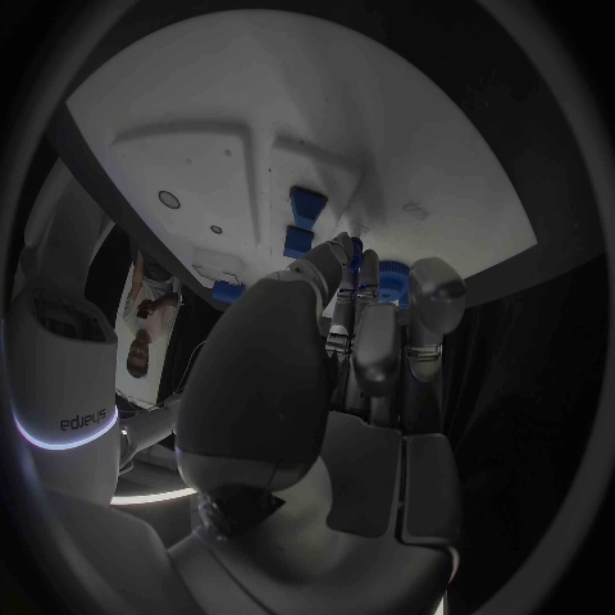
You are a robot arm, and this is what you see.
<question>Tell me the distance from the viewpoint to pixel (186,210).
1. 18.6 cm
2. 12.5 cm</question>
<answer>2</answer>
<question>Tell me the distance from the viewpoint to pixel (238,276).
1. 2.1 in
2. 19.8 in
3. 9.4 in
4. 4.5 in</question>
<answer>3</answer>
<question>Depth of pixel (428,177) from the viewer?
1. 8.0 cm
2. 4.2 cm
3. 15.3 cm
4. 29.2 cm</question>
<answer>1</answer>
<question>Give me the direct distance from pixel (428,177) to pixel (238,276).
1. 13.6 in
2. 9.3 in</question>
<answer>2</answer>
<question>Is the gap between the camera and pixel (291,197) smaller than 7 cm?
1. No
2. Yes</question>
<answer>1</answer>
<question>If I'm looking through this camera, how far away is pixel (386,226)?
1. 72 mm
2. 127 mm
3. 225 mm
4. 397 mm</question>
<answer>2</answer>
